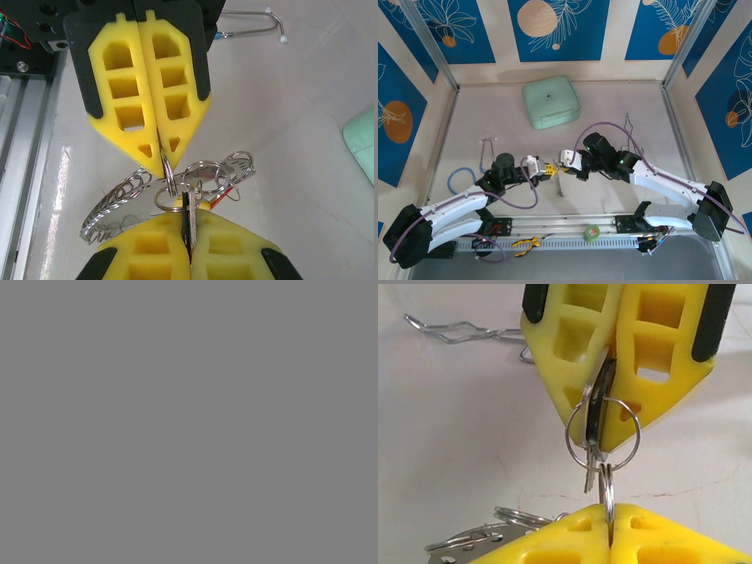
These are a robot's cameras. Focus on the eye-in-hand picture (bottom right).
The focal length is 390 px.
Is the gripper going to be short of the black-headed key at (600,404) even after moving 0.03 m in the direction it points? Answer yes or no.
No
